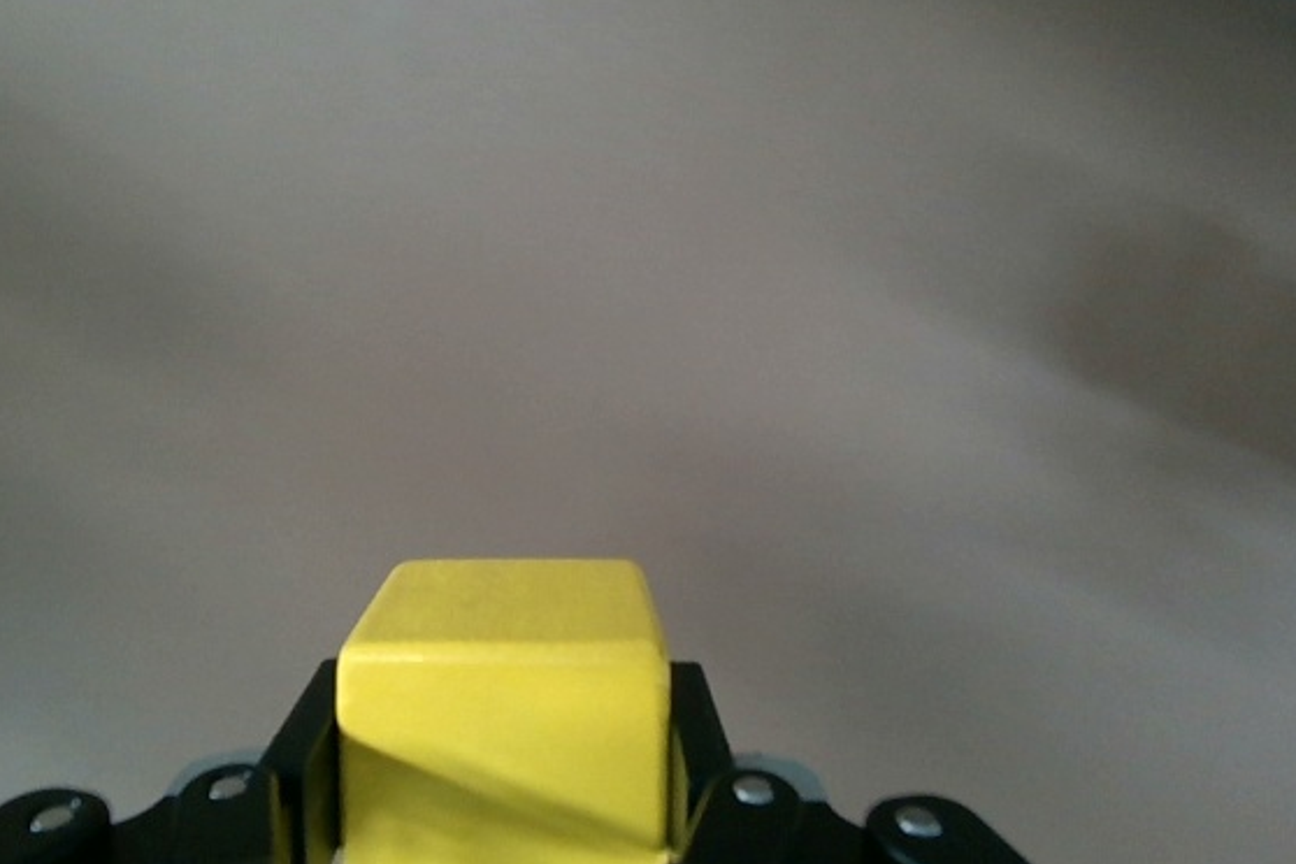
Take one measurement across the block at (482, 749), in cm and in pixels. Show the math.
Actual size ≈ 4.7 cm
Edge pixels: (342, 749), (667, 749)
Size in pixels = 667 - 342 = 325 px
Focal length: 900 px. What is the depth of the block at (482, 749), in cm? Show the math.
Distance = focal length · actual size / size in pixels = 900 · 4.7 / 325 = 13.0 cm
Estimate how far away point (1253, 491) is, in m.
0.48
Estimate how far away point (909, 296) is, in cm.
47.5
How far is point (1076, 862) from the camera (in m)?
0.54
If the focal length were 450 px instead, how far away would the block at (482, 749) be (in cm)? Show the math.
Distance = focal length · actual size / size in pixels = 450 · 4.7 / 325 = 6.5 cm
